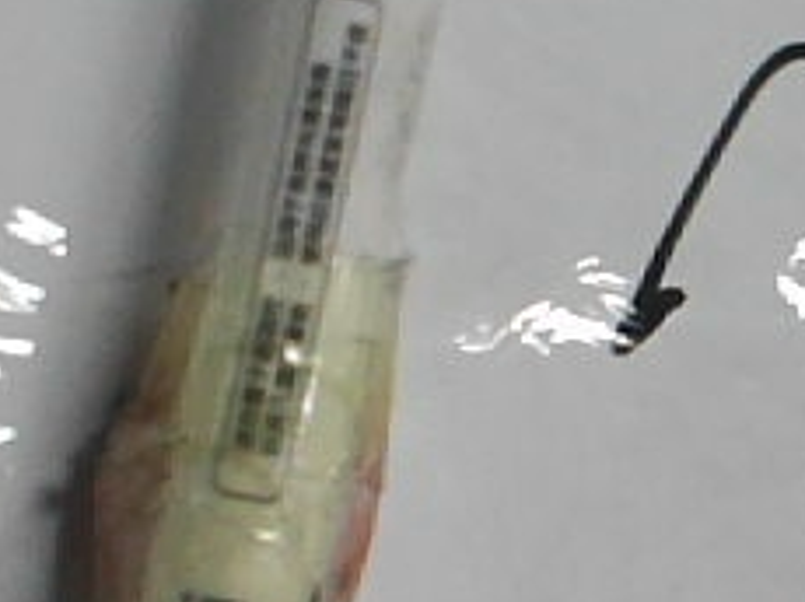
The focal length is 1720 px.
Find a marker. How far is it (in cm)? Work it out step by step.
Position in the image: (239, 477)
Endpoints: (161, 325), (393, 358)
Span in pixels = √((393 − 161)² + (358 − 325)²) = 234 px
Real span ≈ 2.2 cm
Depth = focal length × real span / span in pixels = 1720 × 2.2 / 234 = 16.2 cm
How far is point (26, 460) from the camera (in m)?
0.165
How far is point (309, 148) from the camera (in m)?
0.154
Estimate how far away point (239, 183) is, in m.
0.157
